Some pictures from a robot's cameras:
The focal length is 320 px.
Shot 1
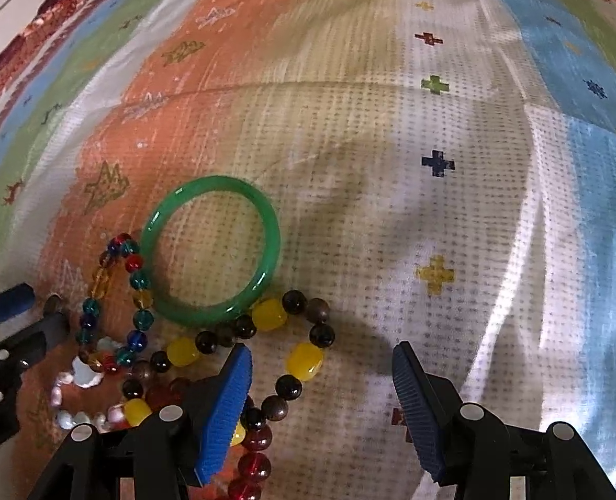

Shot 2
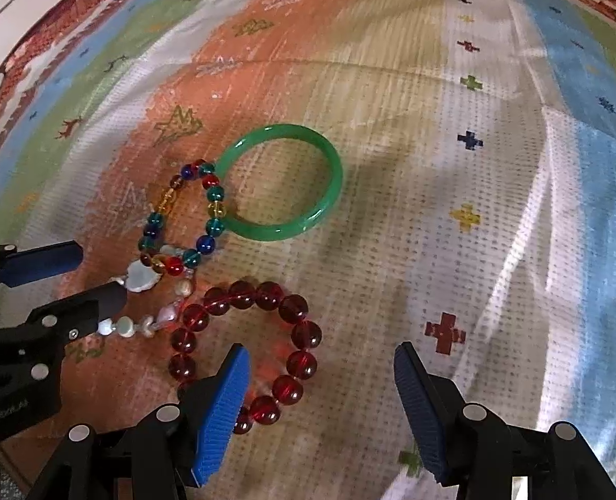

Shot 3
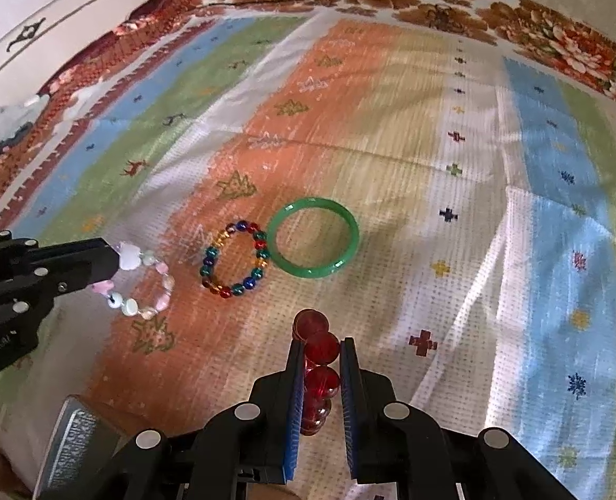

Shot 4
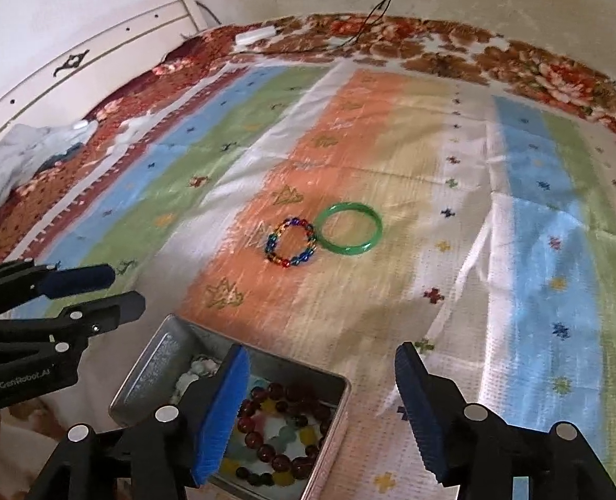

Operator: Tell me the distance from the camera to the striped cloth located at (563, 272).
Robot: 27.2 centimetres
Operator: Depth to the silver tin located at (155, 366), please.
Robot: 20.5 centimetres
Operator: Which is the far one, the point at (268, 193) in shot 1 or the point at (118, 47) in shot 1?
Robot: the point at (118, 47) in shot 1
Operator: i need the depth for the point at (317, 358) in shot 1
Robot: 11.0 centimetres
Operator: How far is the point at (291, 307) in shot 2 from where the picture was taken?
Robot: 14.0 centimetres
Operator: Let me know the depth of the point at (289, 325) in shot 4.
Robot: 27.4 centimetres
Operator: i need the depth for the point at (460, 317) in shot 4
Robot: 25.7 centimetres
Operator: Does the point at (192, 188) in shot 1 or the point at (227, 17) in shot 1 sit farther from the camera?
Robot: the point at (227, 17) in shot 1
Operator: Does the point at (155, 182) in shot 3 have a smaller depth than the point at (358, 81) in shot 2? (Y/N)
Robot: N
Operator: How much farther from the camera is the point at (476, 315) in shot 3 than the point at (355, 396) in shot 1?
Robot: 9.6 centimetres
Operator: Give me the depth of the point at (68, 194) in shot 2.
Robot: 19.2 centimetres
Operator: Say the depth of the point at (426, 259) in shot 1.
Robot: 12.5 centimetres
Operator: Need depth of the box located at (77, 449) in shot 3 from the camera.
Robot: 13.1 centimetres
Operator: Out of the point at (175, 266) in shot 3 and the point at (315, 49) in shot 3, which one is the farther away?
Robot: the point at (315, 49) in shot 3
